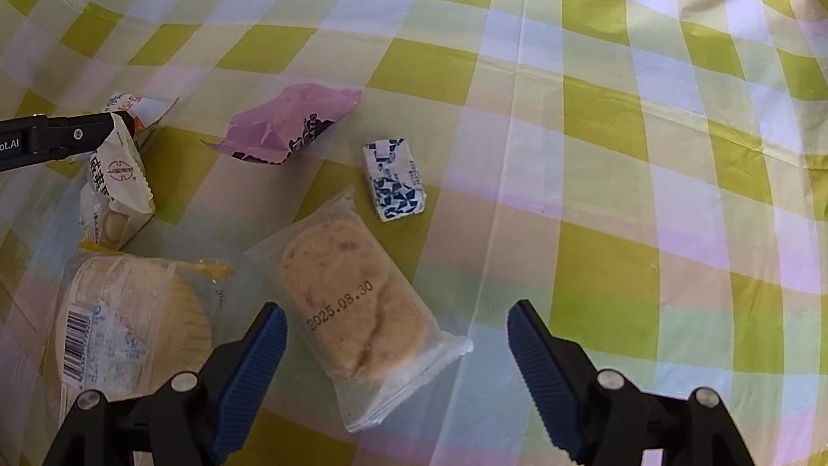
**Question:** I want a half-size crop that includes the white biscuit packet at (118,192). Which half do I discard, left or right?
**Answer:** Right

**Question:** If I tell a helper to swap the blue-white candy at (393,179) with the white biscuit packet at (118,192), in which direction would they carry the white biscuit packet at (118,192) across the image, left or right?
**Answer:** Right

